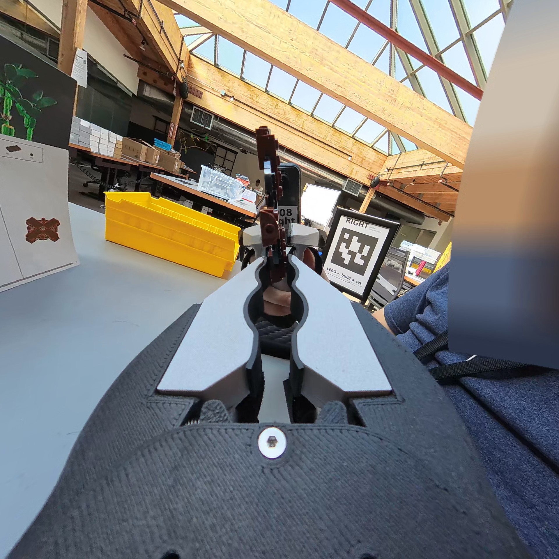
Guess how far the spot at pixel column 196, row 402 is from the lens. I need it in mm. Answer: The camera is 62 millimetres from the spot at pixel column 196, row 402.
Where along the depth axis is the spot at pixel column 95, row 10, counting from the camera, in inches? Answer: I'd estimate 188.0 inches.
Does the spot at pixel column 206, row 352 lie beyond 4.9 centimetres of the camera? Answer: Yes
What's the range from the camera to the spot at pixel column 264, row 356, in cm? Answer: That's 35.8 centimetres.
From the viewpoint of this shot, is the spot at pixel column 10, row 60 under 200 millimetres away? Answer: No
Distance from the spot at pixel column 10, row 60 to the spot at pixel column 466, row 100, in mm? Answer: About 7297 millimetres apart.
